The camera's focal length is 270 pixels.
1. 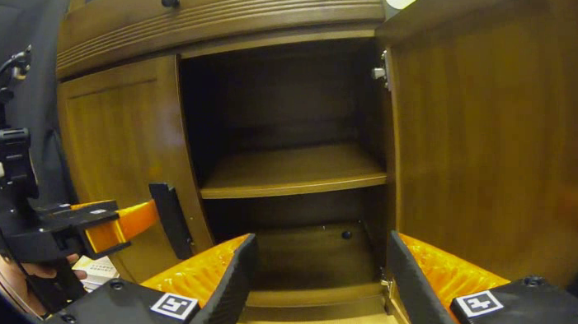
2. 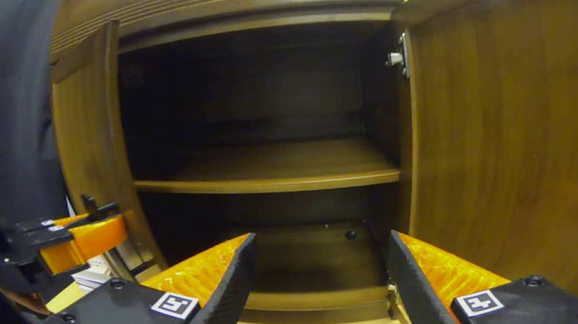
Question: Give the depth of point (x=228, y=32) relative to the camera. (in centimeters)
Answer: 15.8 centimetres

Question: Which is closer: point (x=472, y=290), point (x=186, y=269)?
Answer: Point (x=472, y=290)

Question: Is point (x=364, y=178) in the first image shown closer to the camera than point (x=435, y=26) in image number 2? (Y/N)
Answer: N

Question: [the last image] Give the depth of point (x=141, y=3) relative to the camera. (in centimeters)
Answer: 14.2 centimetres

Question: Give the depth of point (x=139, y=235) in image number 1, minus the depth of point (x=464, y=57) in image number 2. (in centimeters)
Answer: 30.1 centimetres

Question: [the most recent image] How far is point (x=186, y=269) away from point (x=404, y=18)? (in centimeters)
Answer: 19.2 centimetres

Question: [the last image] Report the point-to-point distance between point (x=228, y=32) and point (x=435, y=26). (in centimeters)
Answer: 13.2 centimetres

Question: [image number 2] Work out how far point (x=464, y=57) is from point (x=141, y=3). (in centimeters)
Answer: 21.6 centimetres

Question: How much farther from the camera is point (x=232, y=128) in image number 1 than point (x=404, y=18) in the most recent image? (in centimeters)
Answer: 52.1 centimetres

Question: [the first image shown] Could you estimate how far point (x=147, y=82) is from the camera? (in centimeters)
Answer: 31.1 centimetres

